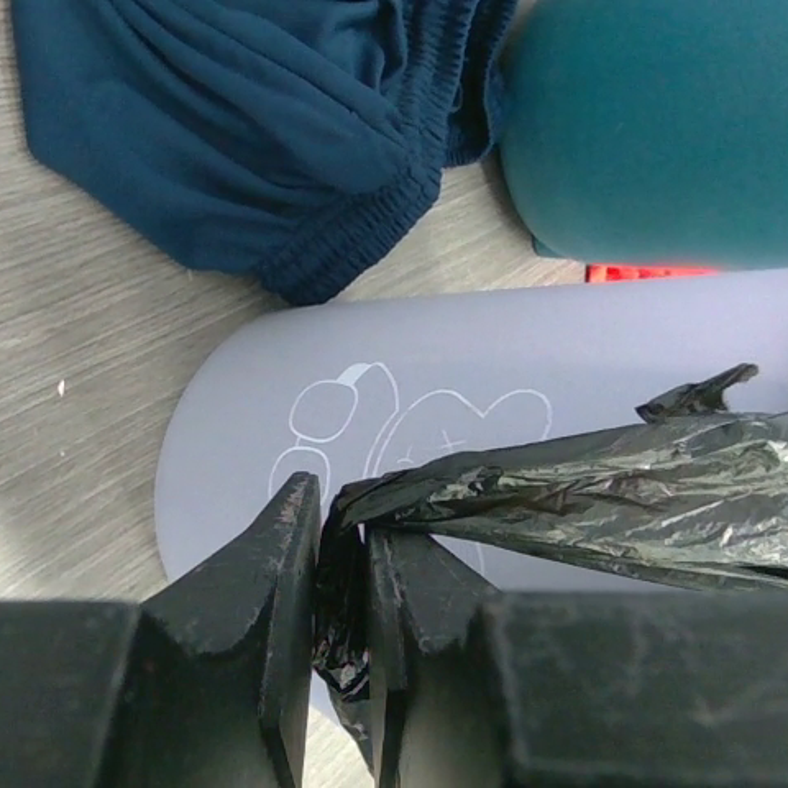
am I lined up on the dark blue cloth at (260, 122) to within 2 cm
No
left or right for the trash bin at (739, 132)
Right
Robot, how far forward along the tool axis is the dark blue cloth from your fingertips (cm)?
18.9 cm
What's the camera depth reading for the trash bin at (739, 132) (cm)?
36.5 cm
